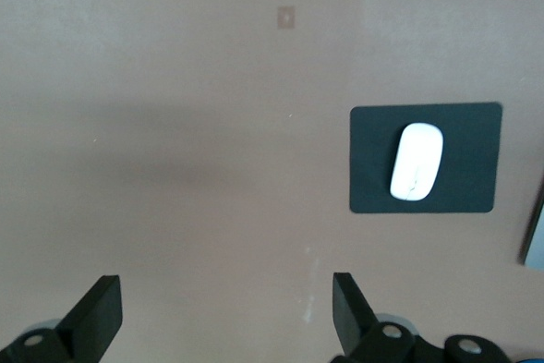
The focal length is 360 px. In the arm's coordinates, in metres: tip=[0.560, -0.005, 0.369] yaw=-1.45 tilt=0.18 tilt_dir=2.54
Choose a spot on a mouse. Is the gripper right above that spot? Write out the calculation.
Mouse: at (419, 152)
Going straight down, the gripper lands at: (275, 130)
Offset right in the image: about 0.201 m
Offset up in the image: about -0.027 m
Image right, in the arm's axes = (cos(yaw), sin(yaw)) = (cos(-1.45), sin(-1.45)) = (0.121, -0.993)
Image up, in the arm's axes = (-sin(yaw), cos(yaw)) = (0.993, 0.121)
Move = offset right * image right + offset up * image up = 0.201 * (0.121, -0.993) + (-0.027) * (0.993, 0.121) = (-0.002, -0.203) m
New position = tip + move = (0.560, -0.005) + (-0.002, -0.203) = (0.558, -0.208) m
Distance to move = sqrt((-0.002)^2 + (-0.203)^2) = 0.203 m
Lined up (within 0.02 m)? 0.203 >= 0.02, so no
